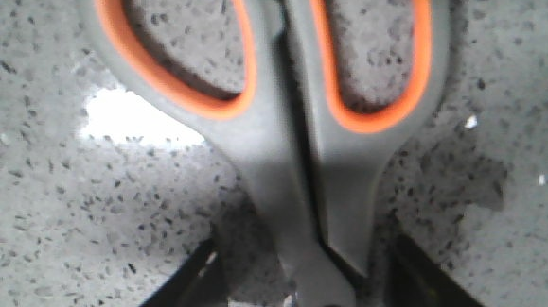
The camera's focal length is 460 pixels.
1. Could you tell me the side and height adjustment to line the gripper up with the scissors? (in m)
0.002 right, 0.016 up
